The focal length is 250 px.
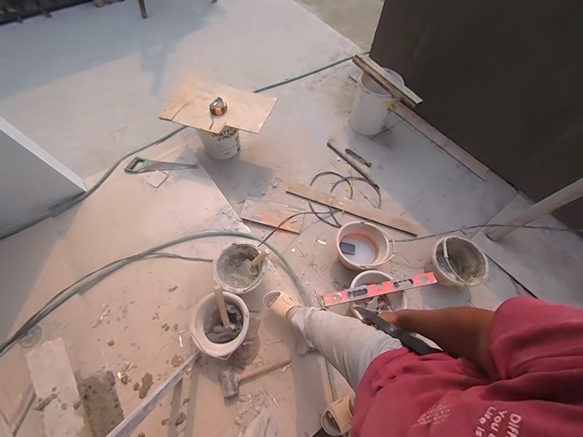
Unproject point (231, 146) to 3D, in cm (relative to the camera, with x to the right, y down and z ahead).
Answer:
(-41.2, -49.9, 171.5)

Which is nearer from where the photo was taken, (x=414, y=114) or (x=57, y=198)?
(x=57, y=198)

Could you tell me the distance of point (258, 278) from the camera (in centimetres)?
116.4

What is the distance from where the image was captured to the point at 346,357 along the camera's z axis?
1.920ft

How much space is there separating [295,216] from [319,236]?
18.9 centimetres

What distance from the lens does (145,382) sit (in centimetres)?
110.6

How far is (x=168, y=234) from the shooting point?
1413 mm

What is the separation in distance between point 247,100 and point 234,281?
3.532 ft

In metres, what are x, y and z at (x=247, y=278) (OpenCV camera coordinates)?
(-0.228, 0.308, 1.280)

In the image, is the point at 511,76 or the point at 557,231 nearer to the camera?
the point at 511,76

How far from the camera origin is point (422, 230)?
153.8cm

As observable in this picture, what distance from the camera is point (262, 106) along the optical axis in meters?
1.515

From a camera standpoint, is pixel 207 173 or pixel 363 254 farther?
pixel 207 173

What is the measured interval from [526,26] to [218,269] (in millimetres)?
1692

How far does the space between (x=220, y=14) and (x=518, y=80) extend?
2.308 meters

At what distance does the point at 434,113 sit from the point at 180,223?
2038 millimetres

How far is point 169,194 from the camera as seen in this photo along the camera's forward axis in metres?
1.516

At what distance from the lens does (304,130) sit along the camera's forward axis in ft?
6.204

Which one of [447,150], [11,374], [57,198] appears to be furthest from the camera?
[447,150]

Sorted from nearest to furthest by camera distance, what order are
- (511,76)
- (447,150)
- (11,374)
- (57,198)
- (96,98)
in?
1. (11,374)
2. (511,76)
3. (57,198)
4. (447,150)
5. (96,98)

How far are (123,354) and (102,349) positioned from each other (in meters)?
0.103

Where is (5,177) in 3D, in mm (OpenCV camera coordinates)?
(-1455, -208, 1264)

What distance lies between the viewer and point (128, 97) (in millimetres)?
2049
